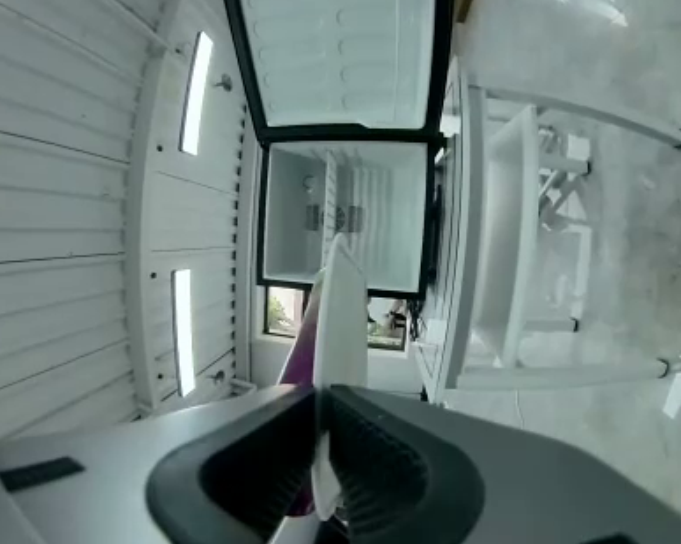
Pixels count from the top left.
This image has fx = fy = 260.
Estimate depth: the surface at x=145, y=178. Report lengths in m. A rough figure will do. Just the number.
1.7
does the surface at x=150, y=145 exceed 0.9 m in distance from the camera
yes
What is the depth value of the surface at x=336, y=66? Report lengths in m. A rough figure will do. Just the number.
0.5
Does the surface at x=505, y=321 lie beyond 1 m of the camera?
no
